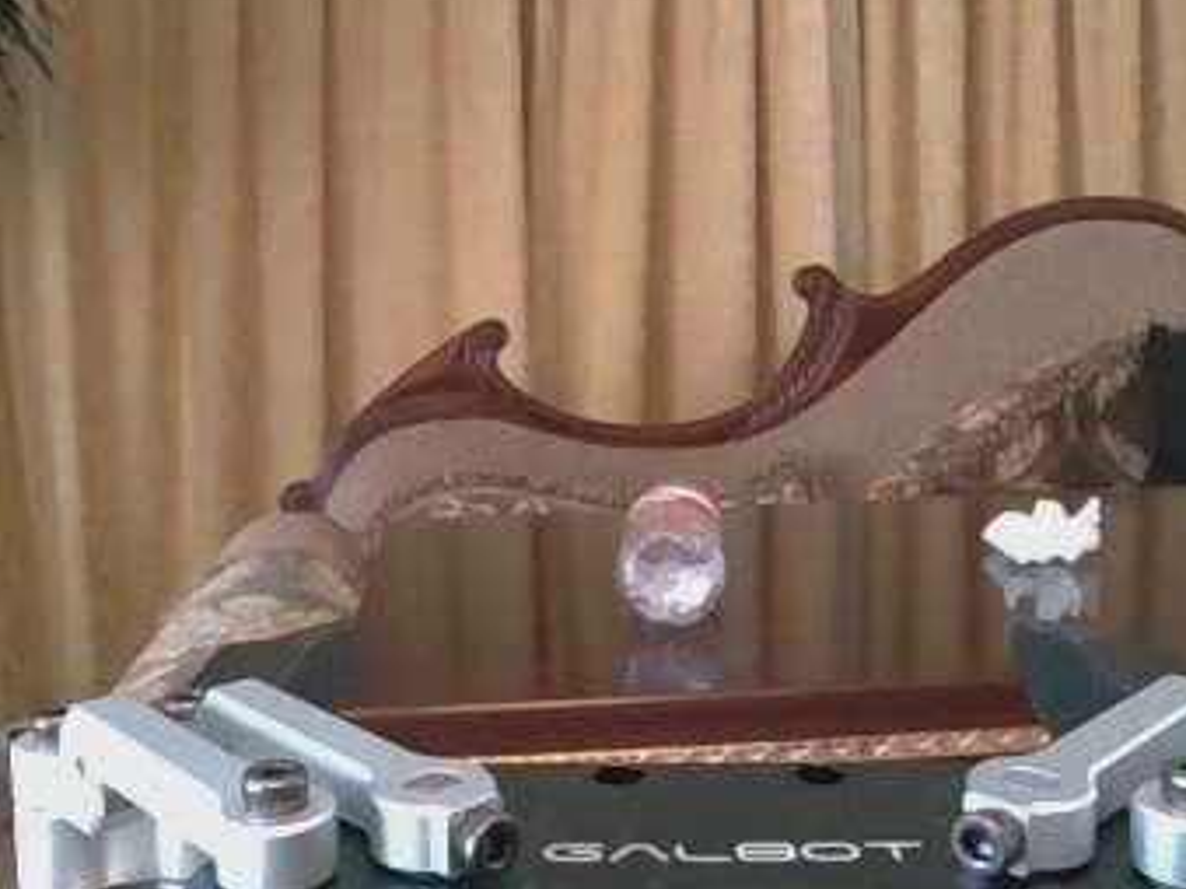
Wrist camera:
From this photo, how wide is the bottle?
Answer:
0.061m.
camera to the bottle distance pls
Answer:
0.824m.
